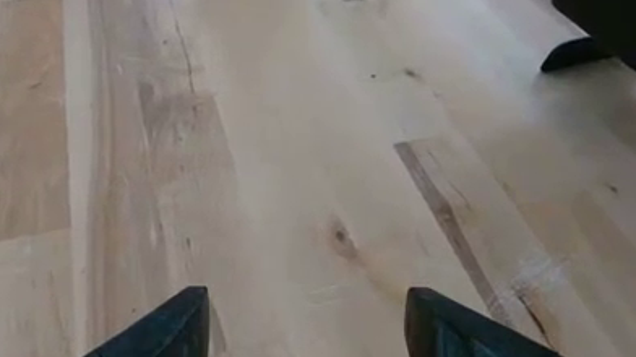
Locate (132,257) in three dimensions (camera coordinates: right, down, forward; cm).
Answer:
(-8.8, 3.7, 23.7)

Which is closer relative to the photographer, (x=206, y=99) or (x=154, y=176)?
(x=154, y=176)

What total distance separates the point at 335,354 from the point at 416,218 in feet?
0.28

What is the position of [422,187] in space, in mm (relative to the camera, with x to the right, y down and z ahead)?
(54, 5, 287)

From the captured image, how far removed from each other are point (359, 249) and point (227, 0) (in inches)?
9.27

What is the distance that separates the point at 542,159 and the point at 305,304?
16.6cm

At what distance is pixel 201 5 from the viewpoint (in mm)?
389

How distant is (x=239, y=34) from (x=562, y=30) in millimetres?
232

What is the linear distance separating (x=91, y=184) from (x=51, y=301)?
70 millimetres

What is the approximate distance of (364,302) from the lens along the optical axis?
0.772 ft

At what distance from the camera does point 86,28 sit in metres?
0.36

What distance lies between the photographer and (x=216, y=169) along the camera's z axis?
28.0 cm

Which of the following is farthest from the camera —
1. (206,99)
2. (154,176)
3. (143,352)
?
(206,99)

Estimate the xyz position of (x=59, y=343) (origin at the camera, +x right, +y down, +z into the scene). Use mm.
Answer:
(-109, 69, 205)

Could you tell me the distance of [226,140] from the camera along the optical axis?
0.30 m

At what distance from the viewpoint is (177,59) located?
13.54 inches

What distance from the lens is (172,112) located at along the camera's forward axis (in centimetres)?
30.8

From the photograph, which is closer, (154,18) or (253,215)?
(253,215)

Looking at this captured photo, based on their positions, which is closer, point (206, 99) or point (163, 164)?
point (163, 164)

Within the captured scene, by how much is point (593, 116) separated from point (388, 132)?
12.9 cm

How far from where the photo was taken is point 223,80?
13.08 inches

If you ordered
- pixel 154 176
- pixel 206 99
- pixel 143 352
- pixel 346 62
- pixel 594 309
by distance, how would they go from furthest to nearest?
pixel 346 62, pixel 206 99, pixel 154 176, pixel 594 309, pixel 143 352

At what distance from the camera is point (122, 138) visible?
290 mm
